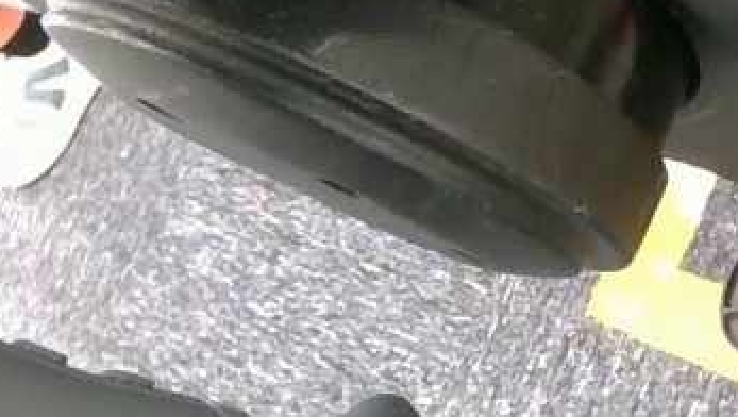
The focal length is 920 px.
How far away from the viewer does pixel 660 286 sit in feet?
2.231

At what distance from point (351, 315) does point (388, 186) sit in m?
0.758

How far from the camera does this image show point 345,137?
5.47 inches

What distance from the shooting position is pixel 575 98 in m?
0.138

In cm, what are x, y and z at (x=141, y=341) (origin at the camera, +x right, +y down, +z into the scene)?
(-26.0, 15.7, 112.3)

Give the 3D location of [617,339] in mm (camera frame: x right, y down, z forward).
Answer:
(195, 102, 693)

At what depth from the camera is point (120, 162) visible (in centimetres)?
124.3

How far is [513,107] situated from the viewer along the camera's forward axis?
135mm

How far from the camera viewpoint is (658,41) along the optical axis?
0.496 feet

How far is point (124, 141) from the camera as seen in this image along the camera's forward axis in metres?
1.250

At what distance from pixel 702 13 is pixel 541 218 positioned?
0.144 ft

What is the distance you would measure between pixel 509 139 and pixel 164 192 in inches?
41.75

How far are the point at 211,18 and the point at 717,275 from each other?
595mm

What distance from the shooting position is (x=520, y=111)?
13.5 centimetres

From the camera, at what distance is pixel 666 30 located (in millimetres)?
152

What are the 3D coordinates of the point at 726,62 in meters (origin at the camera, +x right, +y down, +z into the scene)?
(0.065, -0.027, 0.159)
